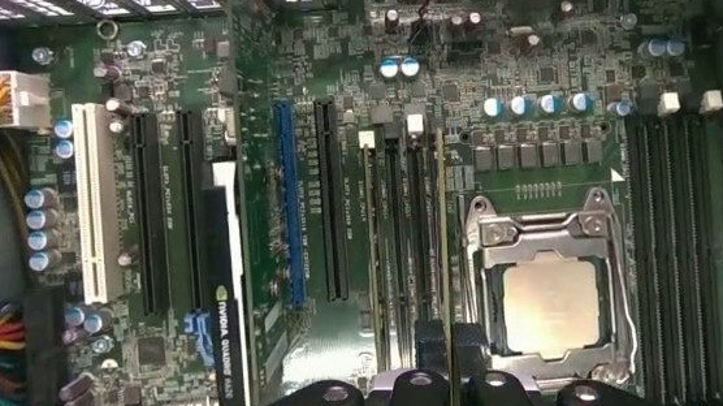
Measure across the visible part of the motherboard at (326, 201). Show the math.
Actual size: about 31.5 cm
Opposite edges: (31, 229), (720, 166)
Size in pixels = sqrt((720 - 31)^2 + (229 - 166)^2) = 692 px
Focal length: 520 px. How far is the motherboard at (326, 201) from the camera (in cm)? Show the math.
Depth = focal length * actual size / size in pixels = 520 * 31.5 / 692 = 23.7 cm
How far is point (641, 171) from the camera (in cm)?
23.9
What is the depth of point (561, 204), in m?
0.24
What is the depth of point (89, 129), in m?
0.22
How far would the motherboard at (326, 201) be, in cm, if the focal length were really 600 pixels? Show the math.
Depth = focal length * actual size / size in pixels = 600 * 31.5 / 692 = 27.3 cm
